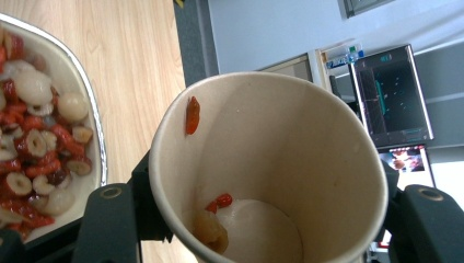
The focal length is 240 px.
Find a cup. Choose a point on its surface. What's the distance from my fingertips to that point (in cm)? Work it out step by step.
Where the fingertips would meet: pixel (250, 145), depth ≈ 11.2 cm
Cup: pixel (279, 150), depth ≈ 13.0 cm
Forward = object depth - fingertip depth = 13.0 - 11.2 = 1.8 cm
Right of the fingertips ≈ 1.7 cm
Down from the fingertips ≈ 0.4 cm
Distance = √(forward² + right² + down²) = √(1.8² + 1.7² + 0.4²) = 2.5 cm
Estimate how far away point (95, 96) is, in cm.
31.4
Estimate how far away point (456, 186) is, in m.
1.792
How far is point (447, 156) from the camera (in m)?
1.814
